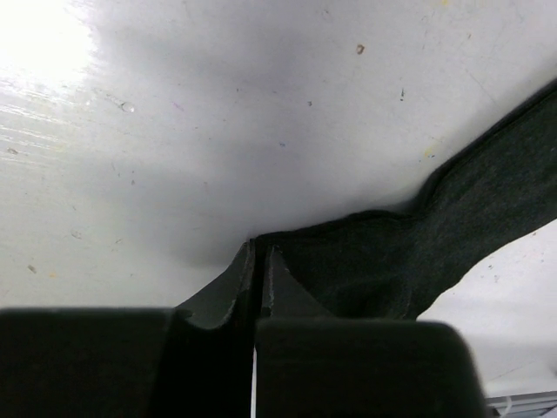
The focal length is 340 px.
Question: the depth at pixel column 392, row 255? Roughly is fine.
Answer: Roughly 17 cm from the viewpoint.

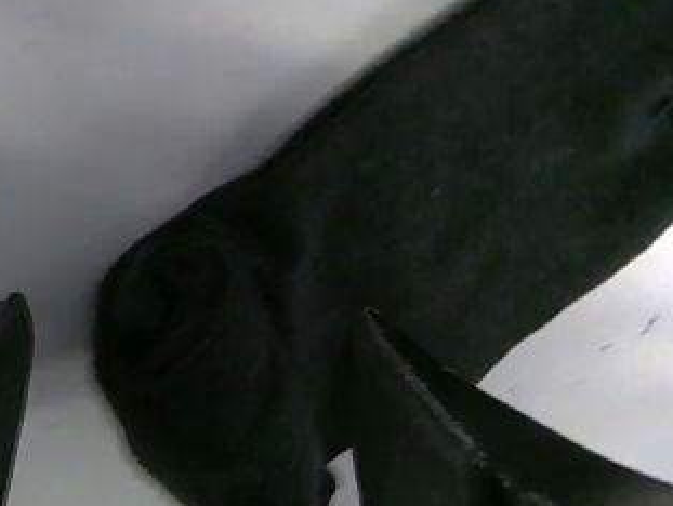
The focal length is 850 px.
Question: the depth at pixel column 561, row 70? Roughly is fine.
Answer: Roughly 18 cm from the viewpoint.

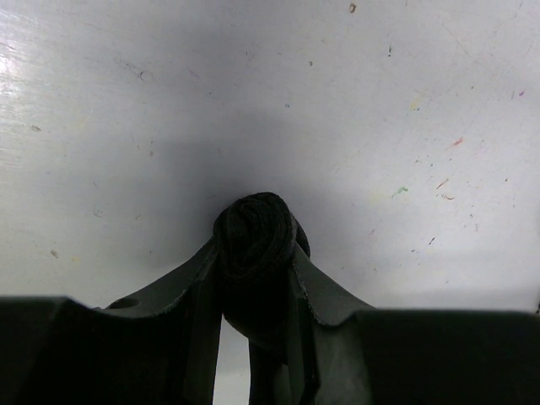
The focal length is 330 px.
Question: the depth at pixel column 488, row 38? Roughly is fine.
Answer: Roughly 15 cm from the viewpoint.

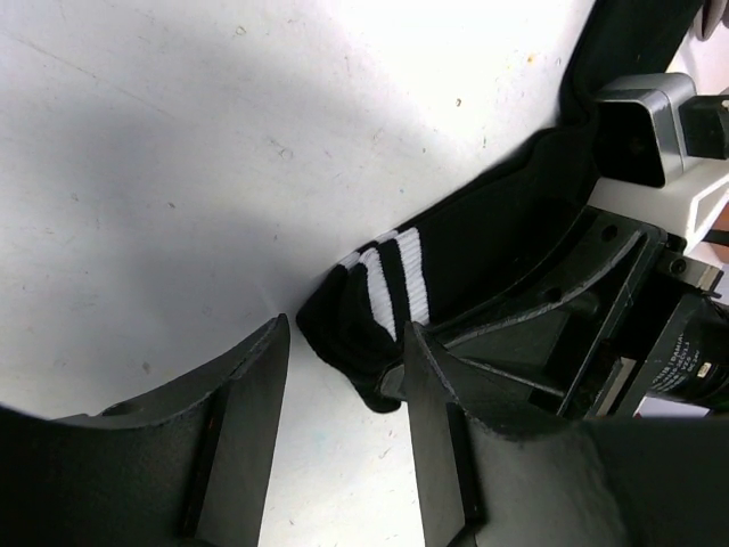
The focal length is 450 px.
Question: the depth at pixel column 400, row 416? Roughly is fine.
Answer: Roughly 24 cm from the viewpoint.

